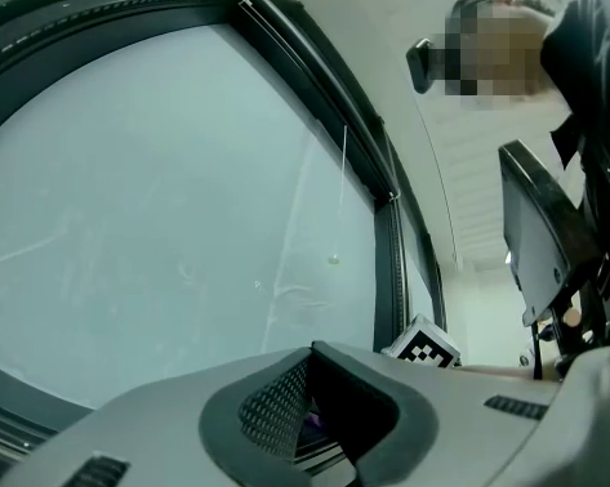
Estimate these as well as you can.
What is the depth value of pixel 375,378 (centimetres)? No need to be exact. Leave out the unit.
7
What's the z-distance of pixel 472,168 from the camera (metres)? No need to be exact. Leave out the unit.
1.51
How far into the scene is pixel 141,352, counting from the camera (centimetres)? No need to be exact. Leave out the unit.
14
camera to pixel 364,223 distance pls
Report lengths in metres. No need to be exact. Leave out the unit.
0.64
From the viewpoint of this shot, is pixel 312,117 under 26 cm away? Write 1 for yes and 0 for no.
0
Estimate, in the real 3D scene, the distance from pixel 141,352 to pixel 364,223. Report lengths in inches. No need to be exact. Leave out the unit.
25
